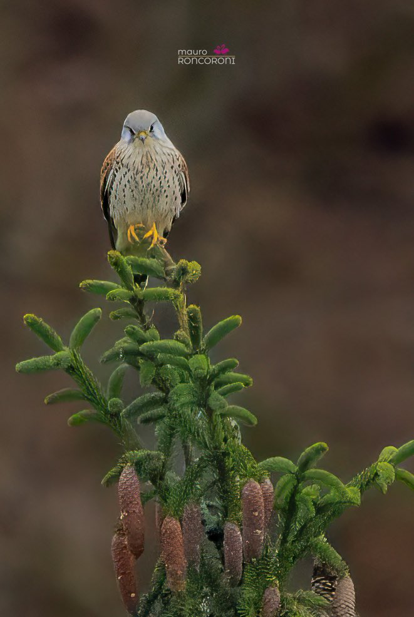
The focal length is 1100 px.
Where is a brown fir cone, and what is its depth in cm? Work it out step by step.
Pixel: (131, 510)
Opposite edges: (126, 465), (136, 557)
Span in pixels = sqrt((136 - 126)**2 + (557 - 465)**2) = 93 px
Actual span ~ 11.7 cm
Distance = focal length * actual span / span in pixels = 1100 * 11.7 / 93 = 138.4 cm
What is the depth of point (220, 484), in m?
1.44
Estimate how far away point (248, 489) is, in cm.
139.2
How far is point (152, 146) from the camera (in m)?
2.05
